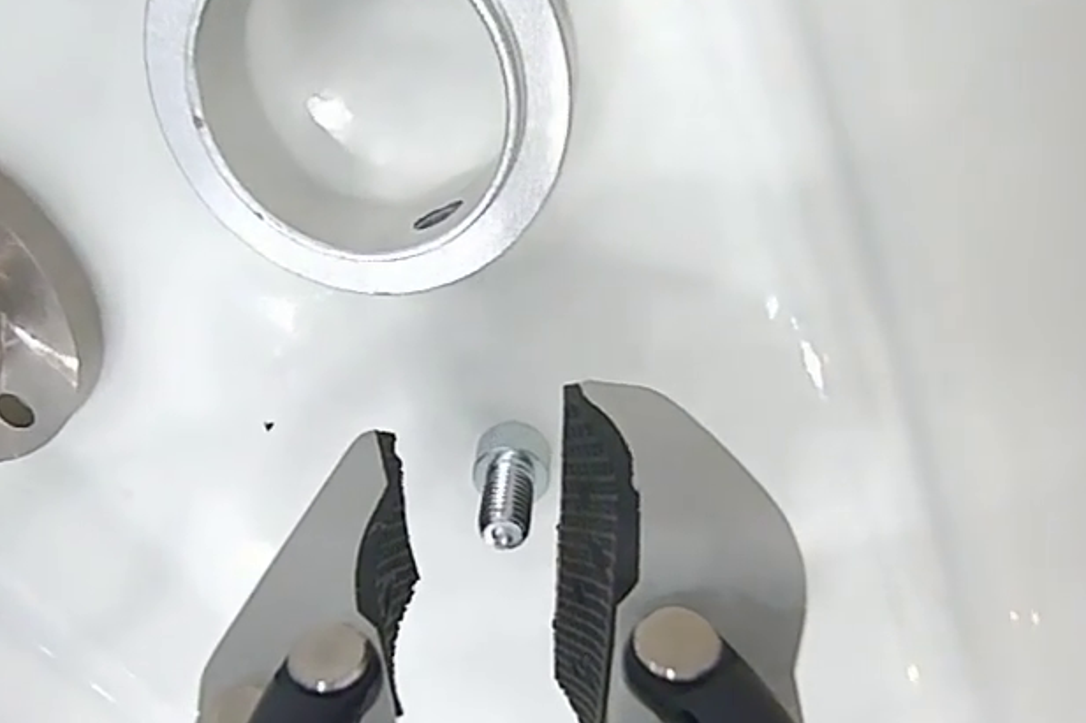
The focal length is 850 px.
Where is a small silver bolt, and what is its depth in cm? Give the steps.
Position in the image: (500, 488)
Edge pixels: (511, 421), (511, 549)
Size in the image = 549 - 421 = 128 px
Physical size ≈ 2.1 cm
Distance from the camera = focal length * physical size / size in the image = 850 * 2.1 / 128 = 13.9 cm
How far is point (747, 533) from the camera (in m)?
0.100
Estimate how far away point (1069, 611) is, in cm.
16.0
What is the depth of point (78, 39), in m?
0.109
